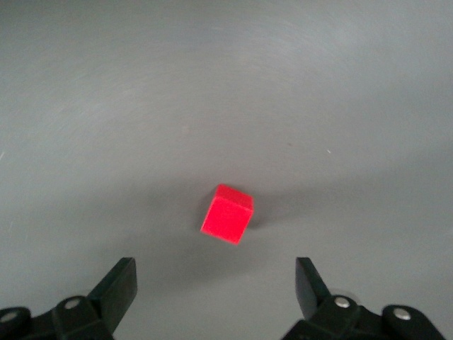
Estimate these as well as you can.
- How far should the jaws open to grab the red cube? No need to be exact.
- About 3 centimeters.
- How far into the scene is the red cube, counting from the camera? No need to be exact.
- About 22 centimeters.
